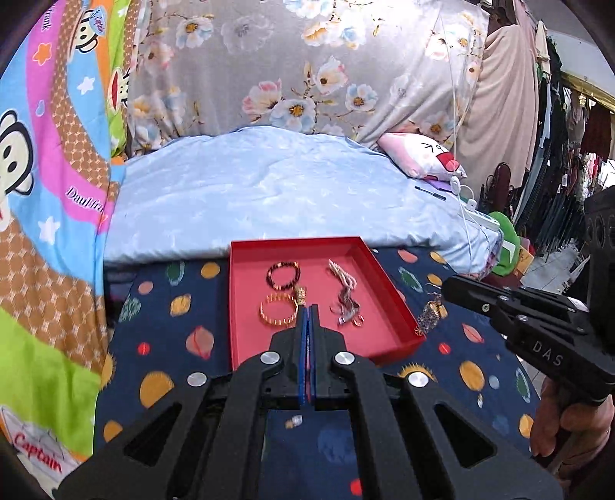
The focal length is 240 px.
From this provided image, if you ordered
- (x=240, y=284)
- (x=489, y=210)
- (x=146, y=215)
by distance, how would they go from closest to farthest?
1. (x=240, y=284)
2. (x=146, y=215)
3. (x=489, y=210)

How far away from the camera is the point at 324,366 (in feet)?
0.258

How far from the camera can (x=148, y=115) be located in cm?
78.1

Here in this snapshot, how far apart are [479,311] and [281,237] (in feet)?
1.205

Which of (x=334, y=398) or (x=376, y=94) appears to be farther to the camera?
(x=376, y=94)

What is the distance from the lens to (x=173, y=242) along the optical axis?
1.259ft

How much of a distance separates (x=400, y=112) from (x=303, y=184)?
79.0cm

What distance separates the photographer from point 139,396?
19.5 cm

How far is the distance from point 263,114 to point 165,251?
0.886 meters

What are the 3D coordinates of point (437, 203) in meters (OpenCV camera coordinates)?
(0.477, -0.171, 0.764)

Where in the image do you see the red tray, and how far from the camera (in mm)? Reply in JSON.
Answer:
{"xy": [388, 285], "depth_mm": 359}

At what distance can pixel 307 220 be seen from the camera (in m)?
0.507

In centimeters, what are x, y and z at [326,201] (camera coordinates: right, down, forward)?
(5.0, -12.6, 60.1)

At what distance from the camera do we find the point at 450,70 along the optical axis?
30.85 inches

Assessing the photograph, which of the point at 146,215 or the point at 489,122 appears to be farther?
the point at 489,122

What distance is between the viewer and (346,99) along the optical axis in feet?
3.208

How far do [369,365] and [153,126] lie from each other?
4.052 ft

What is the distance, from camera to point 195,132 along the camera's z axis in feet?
3.084
